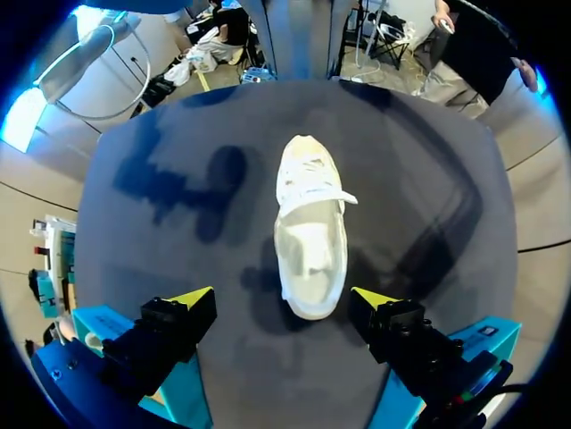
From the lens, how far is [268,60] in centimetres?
63.4

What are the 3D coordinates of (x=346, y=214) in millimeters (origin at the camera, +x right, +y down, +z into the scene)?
(111, -9, 322)

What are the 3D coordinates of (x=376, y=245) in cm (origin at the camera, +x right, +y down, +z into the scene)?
(16.6, 4.7, 30.6)

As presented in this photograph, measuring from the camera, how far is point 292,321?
29.5 cm

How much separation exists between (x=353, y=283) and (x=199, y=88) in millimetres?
2151

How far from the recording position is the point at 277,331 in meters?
0.293

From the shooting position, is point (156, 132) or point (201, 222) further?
point (156, 132)

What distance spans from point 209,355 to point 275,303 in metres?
0.192

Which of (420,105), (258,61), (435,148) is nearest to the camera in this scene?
(435,148)

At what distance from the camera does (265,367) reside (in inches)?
10.97

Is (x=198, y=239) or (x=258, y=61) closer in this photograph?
(x=198, y=239)

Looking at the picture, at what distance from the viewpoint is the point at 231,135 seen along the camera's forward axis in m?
0.376

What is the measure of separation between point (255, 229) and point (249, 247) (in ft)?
0.110

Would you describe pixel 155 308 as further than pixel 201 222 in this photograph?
No

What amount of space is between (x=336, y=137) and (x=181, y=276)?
42.4 centimetres

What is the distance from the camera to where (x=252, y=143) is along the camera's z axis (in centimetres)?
36.6

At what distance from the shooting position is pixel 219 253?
330 mm

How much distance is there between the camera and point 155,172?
15.06 inches

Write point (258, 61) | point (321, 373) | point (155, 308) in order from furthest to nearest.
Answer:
point (258, 61) > point (321, 373) > point (155, 308)

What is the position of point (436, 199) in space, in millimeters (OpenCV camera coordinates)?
(331, -42, 308)

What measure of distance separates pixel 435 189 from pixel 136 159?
0.771 m

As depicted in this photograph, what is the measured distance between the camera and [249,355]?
0.940 ft

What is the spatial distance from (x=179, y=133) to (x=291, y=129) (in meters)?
0.287
